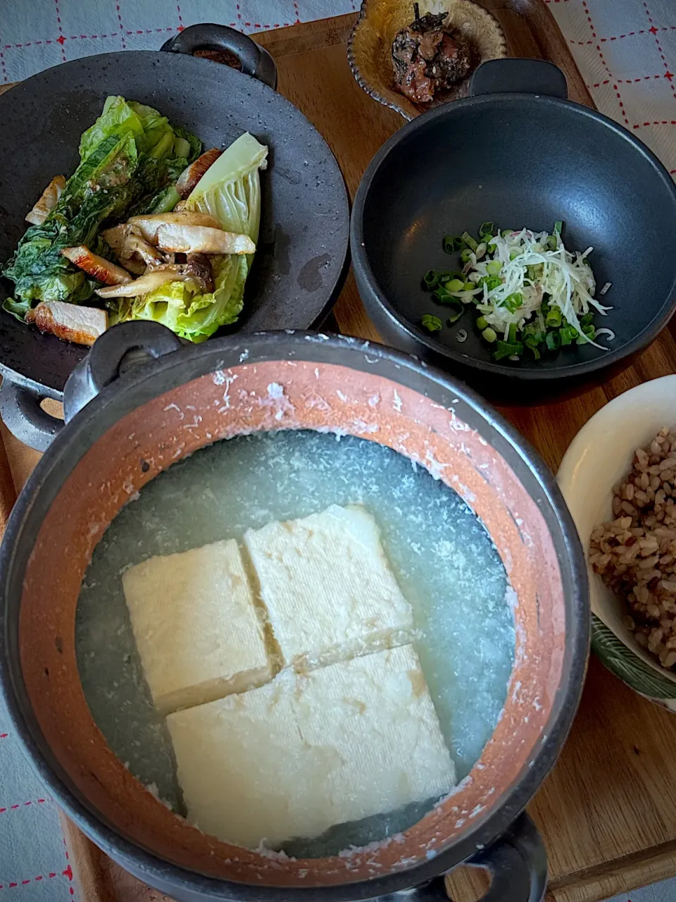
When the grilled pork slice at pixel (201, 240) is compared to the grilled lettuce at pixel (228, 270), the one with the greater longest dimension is the grilled lettuce.
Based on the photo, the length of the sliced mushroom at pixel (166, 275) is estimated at 5.6 cm.
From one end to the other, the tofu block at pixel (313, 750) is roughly 10.2 cm.
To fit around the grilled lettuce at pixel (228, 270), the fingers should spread 5.4 cm.
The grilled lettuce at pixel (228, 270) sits 56.0 cm from the camera.
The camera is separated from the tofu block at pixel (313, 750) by 44.3 cm.
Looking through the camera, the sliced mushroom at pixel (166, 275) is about 55.2 cm away.
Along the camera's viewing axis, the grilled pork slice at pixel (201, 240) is 55.3 cm out.
